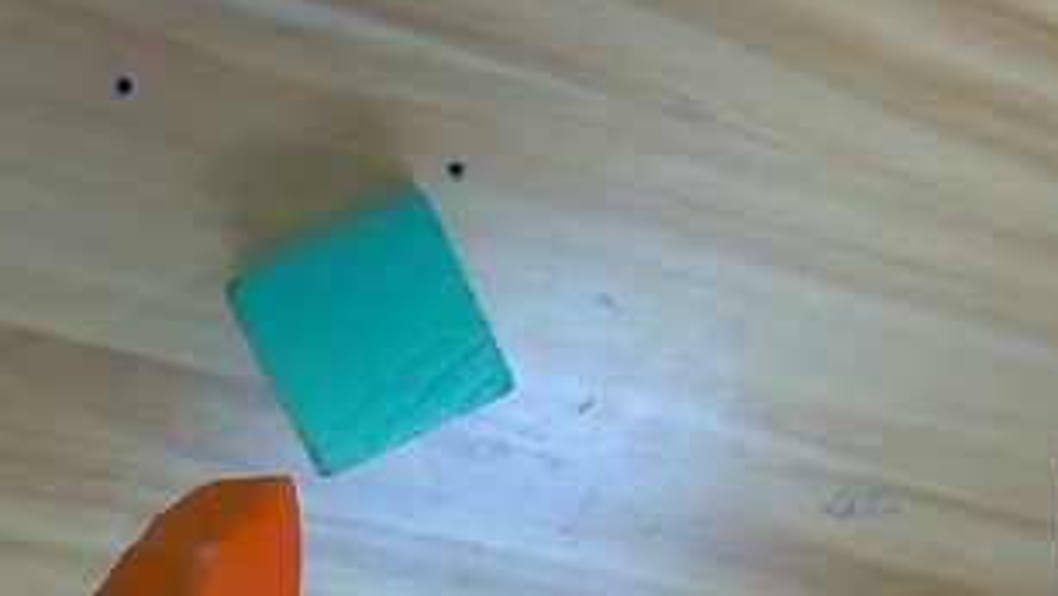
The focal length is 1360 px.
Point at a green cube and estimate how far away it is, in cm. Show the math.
Location: (370, 329)
Edges: (266, 374), (465, 280)
Apparent span = √((465 - 266)² + (374 - 280)²) = 220 px
True span ≈ 4.0 cm
Depth = focal length × true span / apparent span = 1360 × 4.0 / 220 = 24.7 cm
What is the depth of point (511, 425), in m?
0.300
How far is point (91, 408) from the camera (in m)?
0.281
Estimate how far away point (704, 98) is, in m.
0.288
